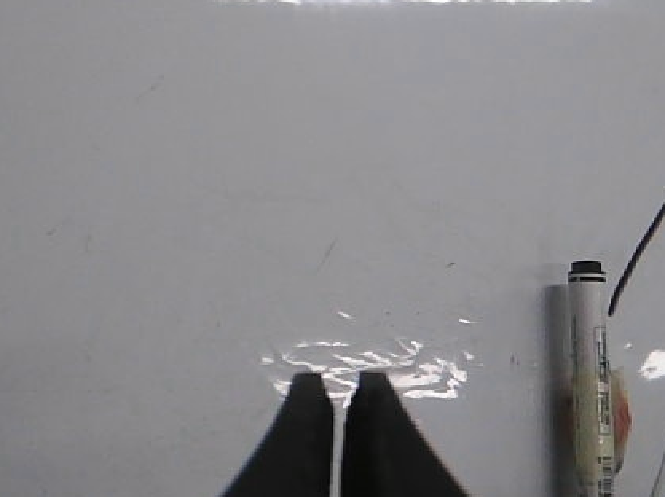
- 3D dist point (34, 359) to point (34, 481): 44 mm
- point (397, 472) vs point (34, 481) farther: Point (34, 481)
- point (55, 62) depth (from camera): 316 mm
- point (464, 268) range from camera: 351 mm
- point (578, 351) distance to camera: 341 mm
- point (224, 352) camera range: 321 mm
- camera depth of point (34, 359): 303 mm
